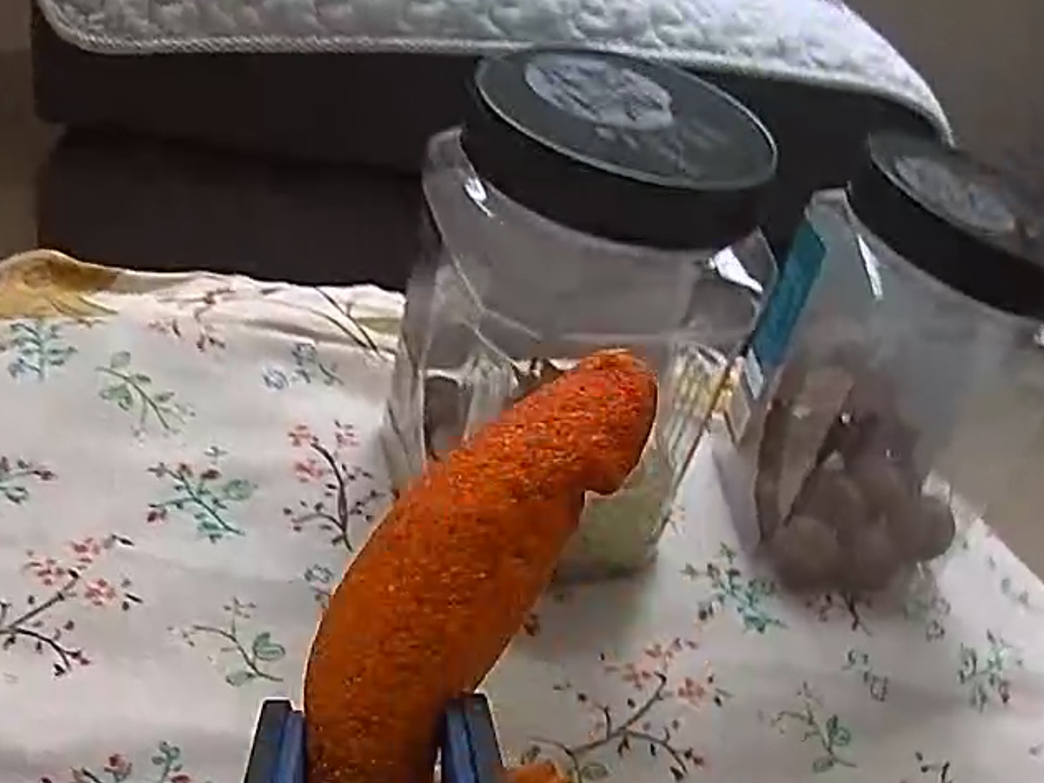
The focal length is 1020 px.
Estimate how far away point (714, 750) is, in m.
0.316
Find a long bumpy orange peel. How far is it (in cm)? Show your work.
Pixel: (445, 580)
Endpoints: (330, 598), (482, 678)
Apparent size = √((482 - 330)² + (678 - 598)²) = 172 px
True size ≈ 2.0 cm
Distance from the camera = focal length × true size / apparent size = 1020 × 2.0 / 172 = 11.9 cm
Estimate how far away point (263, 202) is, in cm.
59.7
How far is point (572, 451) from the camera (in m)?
0.122
